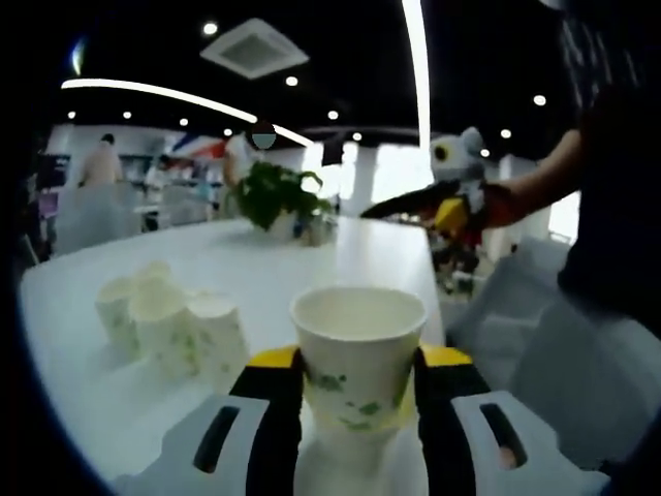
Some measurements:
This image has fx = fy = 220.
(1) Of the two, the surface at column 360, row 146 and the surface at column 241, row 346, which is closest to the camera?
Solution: Between the surface at column 360, row 146 and the surface at column 241, row 346, the one closer to the camera is the surface at column 241, row 346.
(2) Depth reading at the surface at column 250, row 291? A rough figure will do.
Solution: The distance from the camera to the surface at column 250, row 291 is 38 centimetres.
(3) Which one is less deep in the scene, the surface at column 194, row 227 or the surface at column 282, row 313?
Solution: Looking at the surface at column 194, row 227 and the surface at column 282, row 313, the camera sits closer to the surface at column 282, row 313.
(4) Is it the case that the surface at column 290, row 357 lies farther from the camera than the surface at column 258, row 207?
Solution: Nope
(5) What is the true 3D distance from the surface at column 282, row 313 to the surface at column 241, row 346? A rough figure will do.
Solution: The surface at column 282, row 313 and the surface at column 241, row 346 sit about 15 centimetres from each other.
